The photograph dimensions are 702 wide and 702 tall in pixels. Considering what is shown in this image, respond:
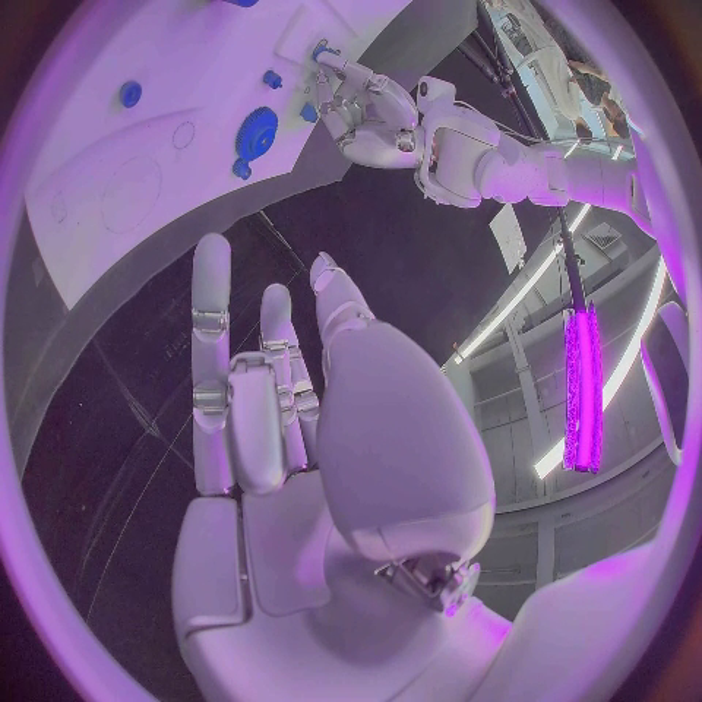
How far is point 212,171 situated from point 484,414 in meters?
3.513

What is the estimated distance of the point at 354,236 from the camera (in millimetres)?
966

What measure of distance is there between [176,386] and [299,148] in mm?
668

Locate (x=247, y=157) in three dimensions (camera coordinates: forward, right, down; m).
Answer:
(0.184, -0.120, -0.193)

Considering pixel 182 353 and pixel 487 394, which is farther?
pixel 487 394

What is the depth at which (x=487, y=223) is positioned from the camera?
2.829 ft

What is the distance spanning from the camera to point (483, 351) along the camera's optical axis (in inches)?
112.61

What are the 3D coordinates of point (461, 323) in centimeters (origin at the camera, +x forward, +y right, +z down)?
(109.8, 72.8, -12.9)

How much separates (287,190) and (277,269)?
55.5cm

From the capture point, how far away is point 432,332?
1.125m

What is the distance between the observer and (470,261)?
0.960 meters

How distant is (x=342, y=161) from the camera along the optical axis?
0.539 metres

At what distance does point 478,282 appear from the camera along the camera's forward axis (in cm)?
99.9

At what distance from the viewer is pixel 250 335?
765 mm

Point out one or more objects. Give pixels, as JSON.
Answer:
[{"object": "board", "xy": [132, 192]}, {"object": "knob", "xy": [258, 132]}]

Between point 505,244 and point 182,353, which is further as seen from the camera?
point 505,244

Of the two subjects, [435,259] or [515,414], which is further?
[515,414]

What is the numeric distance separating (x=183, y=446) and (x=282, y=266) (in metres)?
0.778
